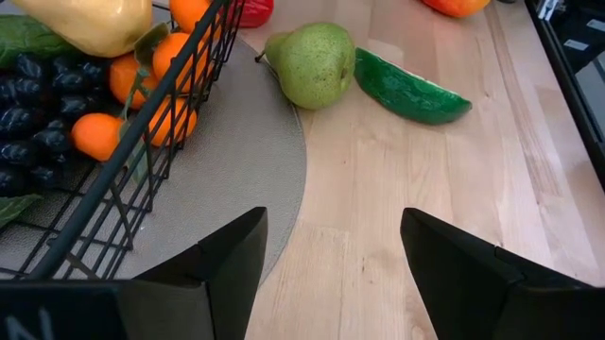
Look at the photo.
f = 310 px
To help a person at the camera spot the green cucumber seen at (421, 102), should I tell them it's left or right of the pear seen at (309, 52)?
Right.

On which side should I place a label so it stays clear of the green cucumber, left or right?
Left.

